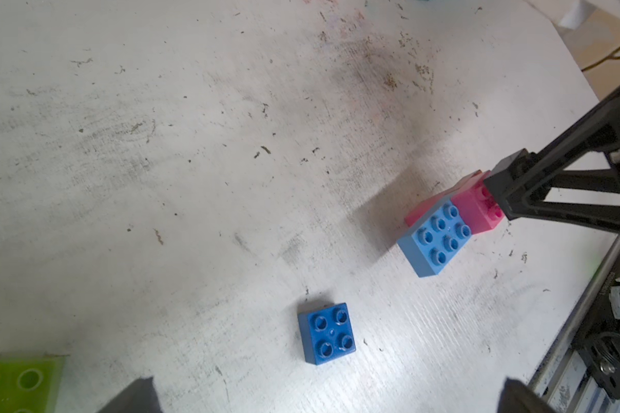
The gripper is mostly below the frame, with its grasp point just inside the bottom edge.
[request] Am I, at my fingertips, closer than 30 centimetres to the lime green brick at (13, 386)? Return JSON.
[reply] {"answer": true}
